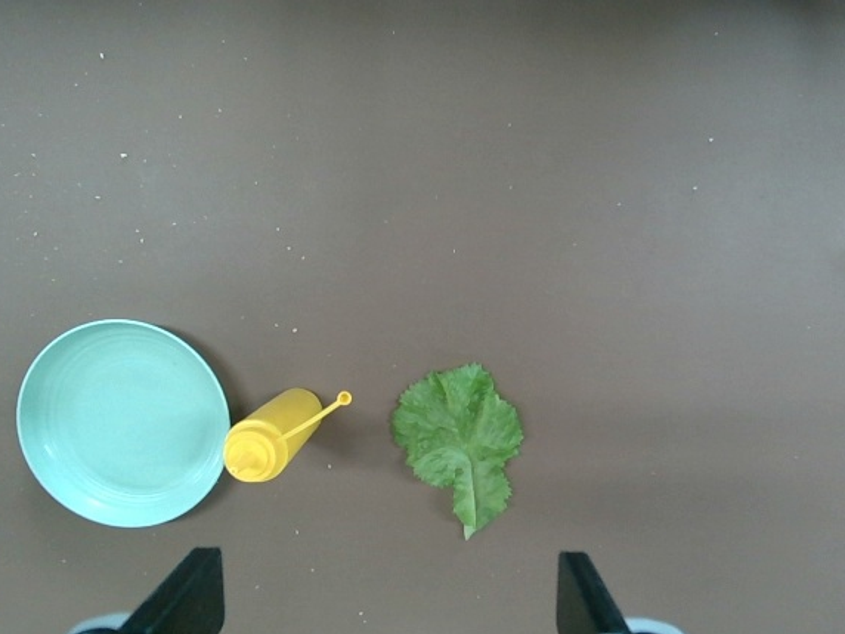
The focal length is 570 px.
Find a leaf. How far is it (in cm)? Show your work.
Pixel: (457, 429)
Opposite edges: (420, 381), (507, 498)
Size in the image = √((507 - 420)² + (498 - 381)²) = 146 px
Real size ≈ 14.4 cm
Depth = focal length · real size / size in the image = 570 · 14.4 / 146 = 56.2 cm
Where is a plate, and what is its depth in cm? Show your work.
Pixel: (123, 413)
Opposite edges: (105, 524), (138, 323)
Size in the image = √((138 - 105)² + (524 - 323)²) = 204 px
Real size ≈ 19.6 cm
Depth = focal length · real size / size in the image = 570 · 19.6 / 204 = 54.8 cm
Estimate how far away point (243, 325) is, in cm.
54.3
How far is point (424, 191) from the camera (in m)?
0.530
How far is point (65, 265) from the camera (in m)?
0.534
